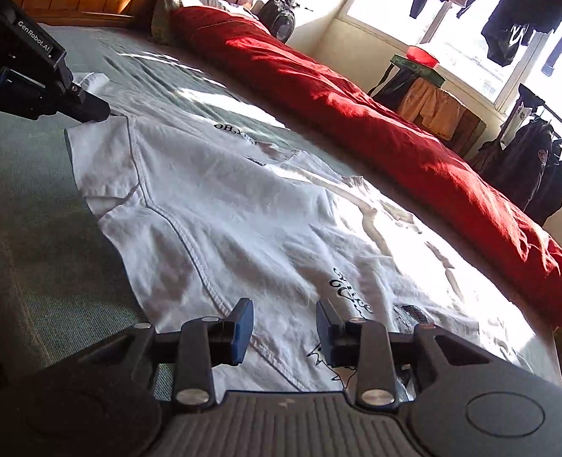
- Distance (the surface at [288, 281], the surface at [428, 241]): 38.3 centimetres
- range to the surface at [247, 117]: 68.7 centimetres
- the surface at [97, 53] depth value: 62.6 centimetres
- nearest pick (the surface at [288, 281], the surface at [109, 330]): the surface at [109, 330]
